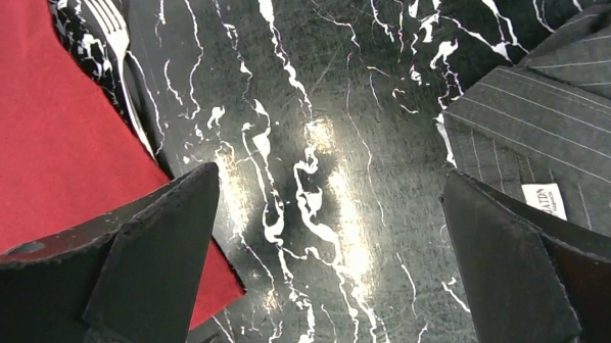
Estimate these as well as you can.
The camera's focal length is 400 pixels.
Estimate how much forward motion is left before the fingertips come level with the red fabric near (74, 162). 5.9 inches.
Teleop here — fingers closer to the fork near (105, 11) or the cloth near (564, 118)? The cloth.
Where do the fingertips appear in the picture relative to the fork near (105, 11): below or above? Below.
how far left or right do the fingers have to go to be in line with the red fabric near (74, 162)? Left 10.2 inches.
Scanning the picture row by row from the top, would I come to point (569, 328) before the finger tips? No.
